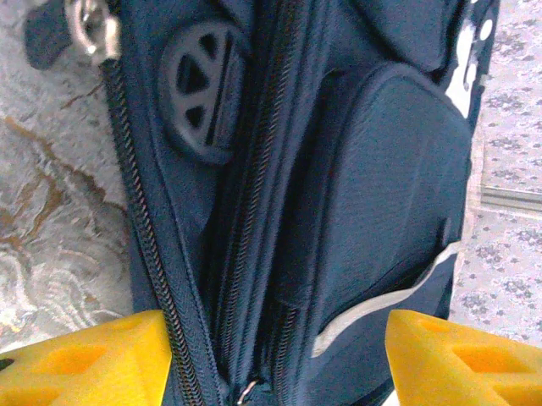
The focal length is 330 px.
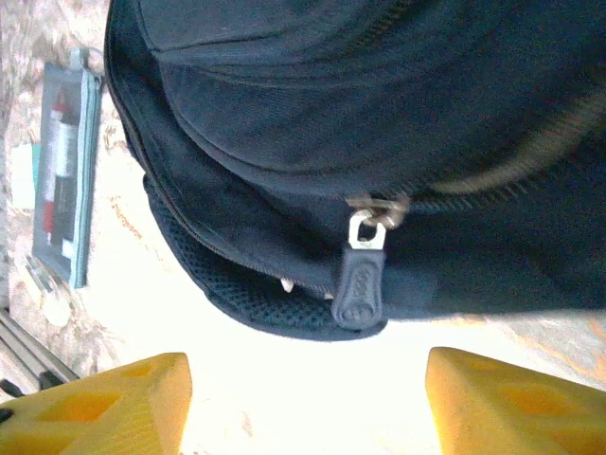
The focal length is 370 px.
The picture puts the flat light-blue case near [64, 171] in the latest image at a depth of 38.6 cm.
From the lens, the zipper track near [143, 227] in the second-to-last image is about 8.0 cm away.
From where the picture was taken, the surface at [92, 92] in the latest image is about 35.0 cm away.
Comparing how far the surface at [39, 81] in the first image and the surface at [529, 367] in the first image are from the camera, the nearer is the surface at [529, 367] in the first image.
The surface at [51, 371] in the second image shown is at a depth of 47.0 cm.
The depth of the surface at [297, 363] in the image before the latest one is 11.5 cm.
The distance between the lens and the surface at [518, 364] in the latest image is 15.5 cm.
